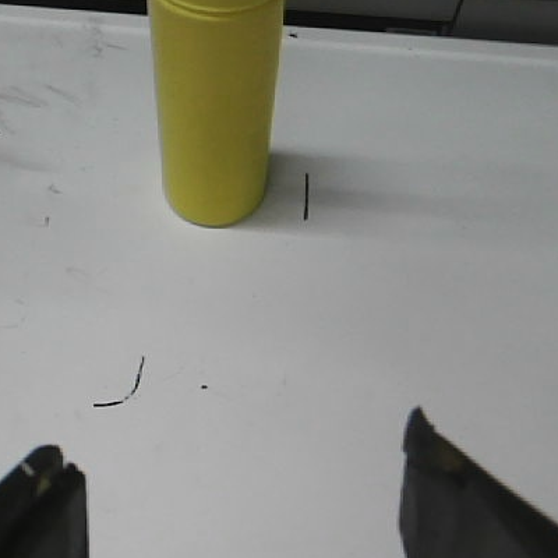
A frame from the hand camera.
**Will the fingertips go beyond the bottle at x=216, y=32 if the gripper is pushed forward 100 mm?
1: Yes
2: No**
2

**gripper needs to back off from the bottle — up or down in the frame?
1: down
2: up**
1

